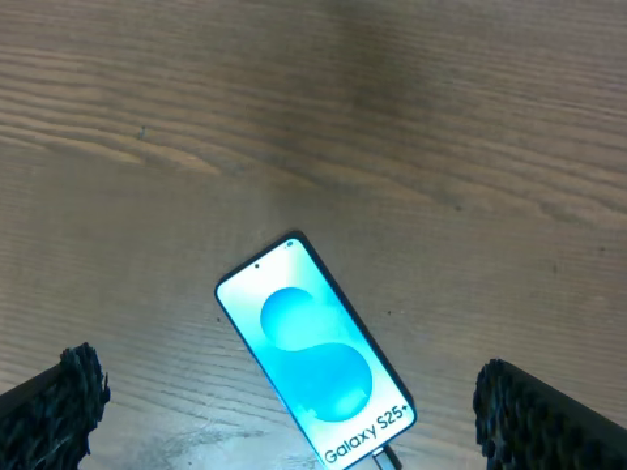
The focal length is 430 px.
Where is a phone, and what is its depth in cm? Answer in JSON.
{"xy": [333, 379], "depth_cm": 29.6}
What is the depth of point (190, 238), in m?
0.32
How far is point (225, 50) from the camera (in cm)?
33.0
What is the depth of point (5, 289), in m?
0.32
